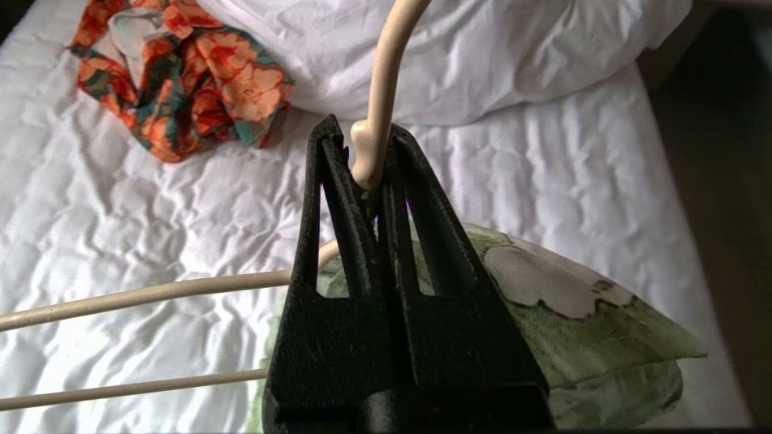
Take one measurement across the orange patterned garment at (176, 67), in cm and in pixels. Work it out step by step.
Real span ≈ 22.7 cm
Edges: (134, 136), (210, 15)
Apparent span = √((210 − 134)² + (136 − 15)²) = 143 px
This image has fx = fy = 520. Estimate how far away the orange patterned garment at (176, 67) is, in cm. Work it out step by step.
Depth = focal length × real span ÷ apparent span = 520 × 22.7 ÷ 143 = 82.5 cm
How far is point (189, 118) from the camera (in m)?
0.77
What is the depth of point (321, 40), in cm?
77.0
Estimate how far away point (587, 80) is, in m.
0.85
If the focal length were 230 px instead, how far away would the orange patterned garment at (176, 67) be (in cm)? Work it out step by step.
Depth = focal length × real span ÷ apparent span = 230 × 22.7 ÷ 143 = 36.5 cm
